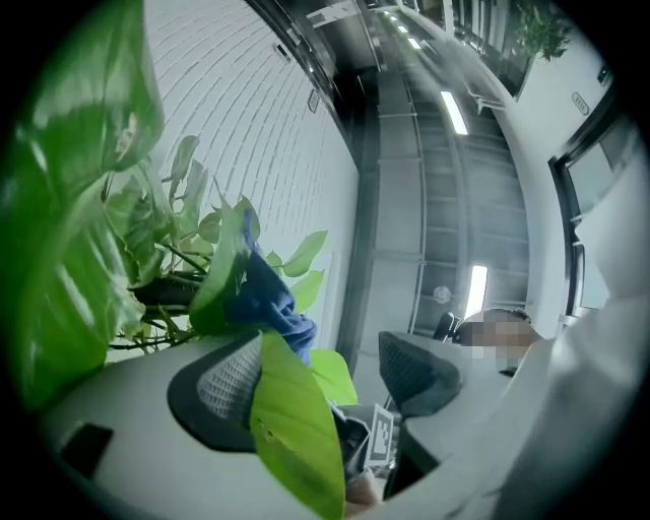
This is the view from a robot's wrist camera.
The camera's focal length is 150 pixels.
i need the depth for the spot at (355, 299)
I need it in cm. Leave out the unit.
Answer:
220.8
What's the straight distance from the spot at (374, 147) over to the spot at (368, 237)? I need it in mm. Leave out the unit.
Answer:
1613
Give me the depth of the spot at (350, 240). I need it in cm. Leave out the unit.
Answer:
214.3
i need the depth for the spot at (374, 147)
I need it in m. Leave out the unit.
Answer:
2.241
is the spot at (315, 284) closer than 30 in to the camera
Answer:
yes
